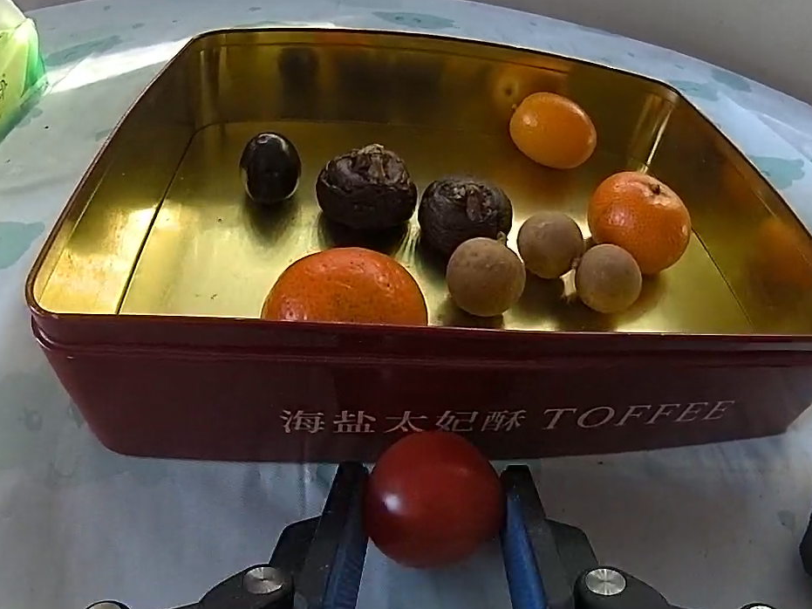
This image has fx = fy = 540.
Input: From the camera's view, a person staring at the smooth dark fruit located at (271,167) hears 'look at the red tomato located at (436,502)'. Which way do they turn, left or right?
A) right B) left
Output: A)
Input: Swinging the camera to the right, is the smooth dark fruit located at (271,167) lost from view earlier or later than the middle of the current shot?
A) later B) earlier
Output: B)
